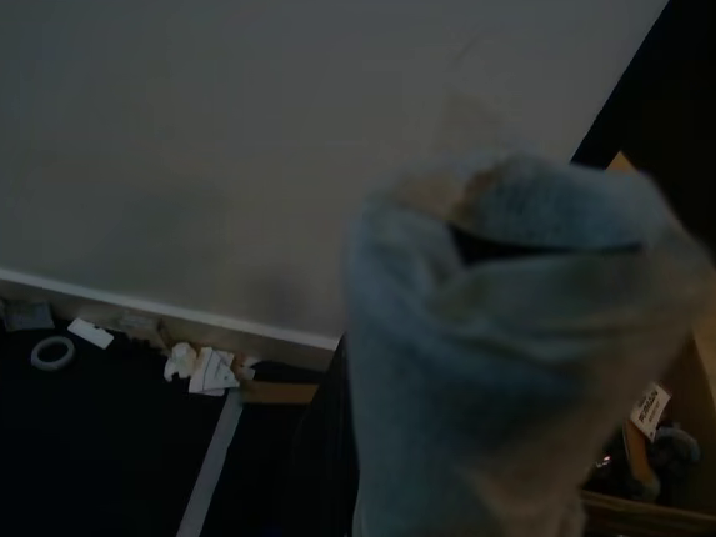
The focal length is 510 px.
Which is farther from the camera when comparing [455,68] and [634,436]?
[634,436]

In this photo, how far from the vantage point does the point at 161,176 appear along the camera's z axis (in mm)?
559

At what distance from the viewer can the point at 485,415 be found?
106mm

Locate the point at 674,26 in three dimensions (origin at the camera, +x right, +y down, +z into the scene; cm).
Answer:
(20.8, -15.9, 33.1)

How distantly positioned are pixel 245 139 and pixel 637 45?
0.342 meters

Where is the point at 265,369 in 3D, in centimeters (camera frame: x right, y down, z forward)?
(-15.0, 16.3, 82.7)

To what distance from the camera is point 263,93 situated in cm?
45.7

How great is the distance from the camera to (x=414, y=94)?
1.413 feet

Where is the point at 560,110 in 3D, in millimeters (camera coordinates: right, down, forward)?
(166, -129, 415)

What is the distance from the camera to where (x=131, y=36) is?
0.436 meters

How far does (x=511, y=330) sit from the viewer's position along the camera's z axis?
0.105 metres

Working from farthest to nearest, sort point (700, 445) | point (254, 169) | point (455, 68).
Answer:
1. point (700, 445)
2. point (254, 169)
3. point (455, 68)

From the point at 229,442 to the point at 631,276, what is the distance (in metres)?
0.748

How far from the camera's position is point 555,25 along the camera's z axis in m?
0.364

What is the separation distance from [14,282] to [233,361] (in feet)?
1.136

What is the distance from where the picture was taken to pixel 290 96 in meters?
0.454

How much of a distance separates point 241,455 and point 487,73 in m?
0.618

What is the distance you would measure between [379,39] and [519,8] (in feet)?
0.345

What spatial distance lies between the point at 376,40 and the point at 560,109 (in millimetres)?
159

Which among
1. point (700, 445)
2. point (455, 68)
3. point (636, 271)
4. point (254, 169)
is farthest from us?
point (700, 445)

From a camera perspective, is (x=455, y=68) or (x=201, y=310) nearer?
(x=455, y=68)

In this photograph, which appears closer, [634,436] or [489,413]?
[489,413]

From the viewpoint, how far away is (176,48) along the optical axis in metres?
0.438
